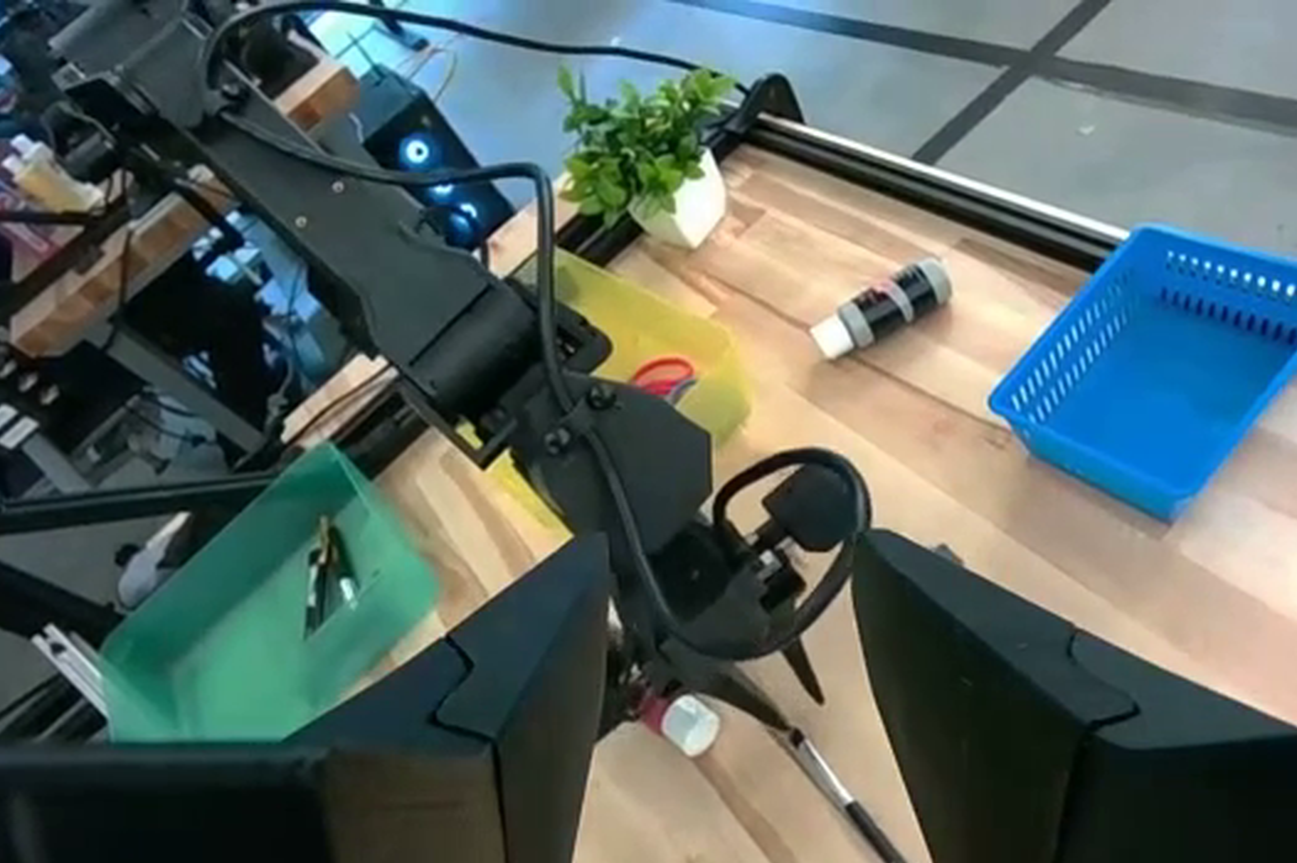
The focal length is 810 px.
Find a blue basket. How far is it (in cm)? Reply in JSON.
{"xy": [1133, 395], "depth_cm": 47.1}
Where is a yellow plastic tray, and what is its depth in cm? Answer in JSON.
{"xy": [657, 331], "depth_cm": 64.9}
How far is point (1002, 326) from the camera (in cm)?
54.1
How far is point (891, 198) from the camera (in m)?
0.658
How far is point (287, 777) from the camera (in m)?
0.035
